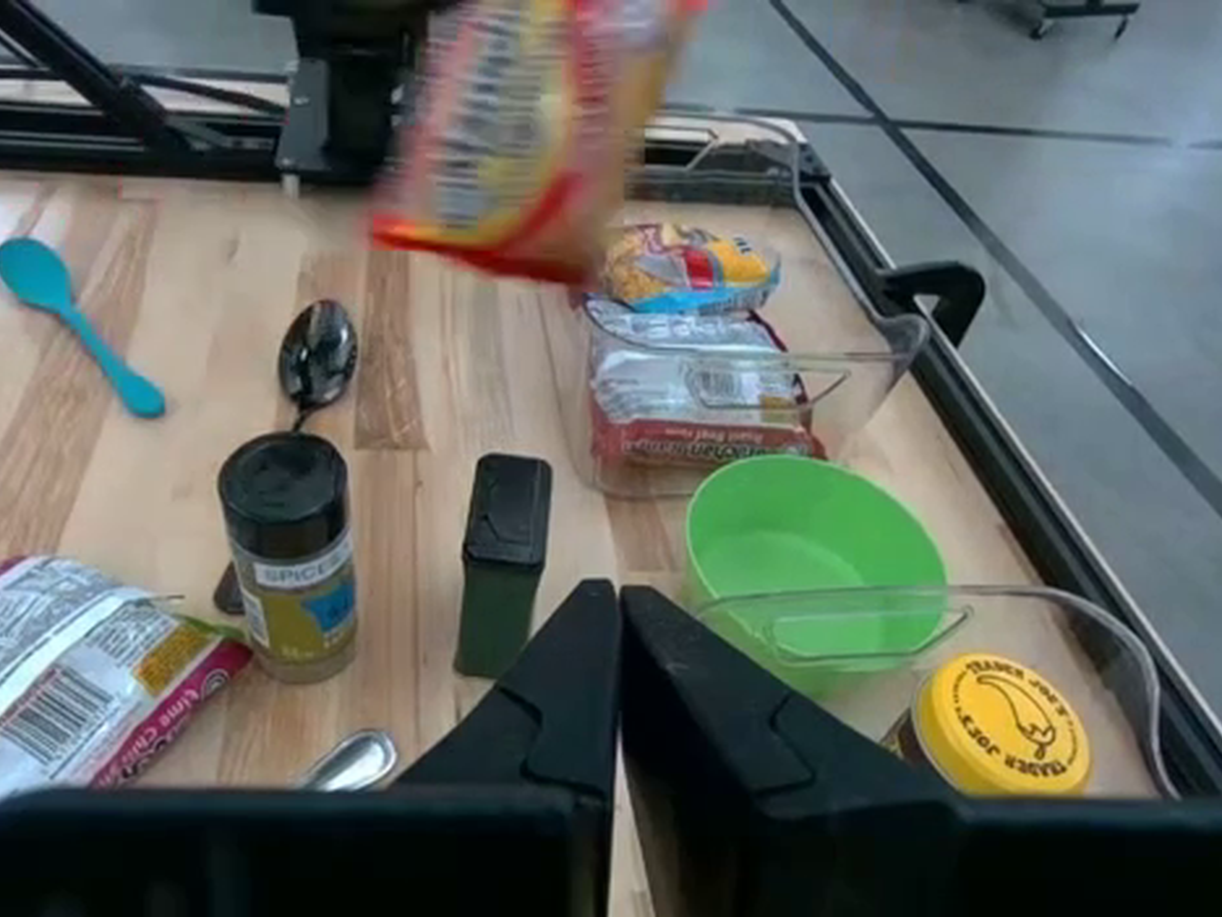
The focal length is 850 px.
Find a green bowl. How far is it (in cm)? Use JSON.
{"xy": [797, 526], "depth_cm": 43.6}
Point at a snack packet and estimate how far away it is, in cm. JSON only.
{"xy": [50, 683], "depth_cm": 29.7}
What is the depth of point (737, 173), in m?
0.697
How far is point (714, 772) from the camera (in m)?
0.065
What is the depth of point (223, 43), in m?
2.967
